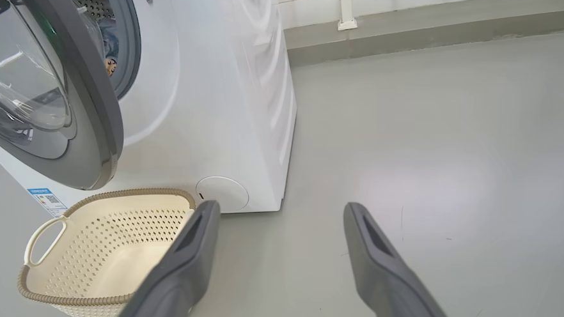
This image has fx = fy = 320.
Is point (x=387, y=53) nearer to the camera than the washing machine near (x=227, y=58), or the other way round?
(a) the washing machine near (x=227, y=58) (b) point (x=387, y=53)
a

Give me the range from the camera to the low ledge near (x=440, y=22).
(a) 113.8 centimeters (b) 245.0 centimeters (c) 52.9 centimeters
a

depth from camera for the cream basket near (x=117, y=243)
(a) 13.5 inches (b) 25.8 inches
b

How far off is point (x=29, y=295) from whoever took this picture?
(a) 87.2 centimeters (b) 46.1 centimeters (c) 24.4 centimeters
b

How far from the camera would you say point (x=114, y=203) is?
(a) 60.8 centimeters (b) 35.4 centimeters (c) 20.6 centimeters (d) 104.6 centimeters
a

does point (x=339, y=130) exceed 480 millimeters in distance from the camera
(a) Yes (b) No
a

